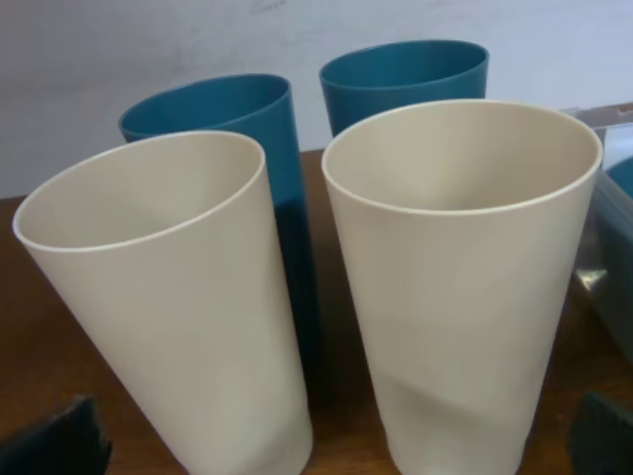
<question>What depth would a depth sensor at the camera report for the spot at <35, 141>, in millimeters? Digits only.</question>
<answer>592</answer>
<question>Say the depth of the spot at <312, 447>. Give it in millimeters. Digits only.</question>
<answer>262</answer>
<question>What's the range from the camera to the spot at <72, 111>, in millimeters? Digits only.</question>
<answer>568</answer>
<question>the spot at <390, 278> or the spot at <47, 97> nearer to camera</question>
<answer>spot at <390, 278></answer>
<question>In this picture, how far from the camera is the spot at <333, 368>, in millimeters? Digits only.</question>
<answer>307</answer>
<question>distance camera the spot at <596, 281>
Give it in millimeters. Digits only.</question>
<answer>294</answer>
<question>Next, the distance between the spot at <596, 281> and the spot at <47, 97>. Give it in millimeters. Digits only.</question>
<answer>576</answer>
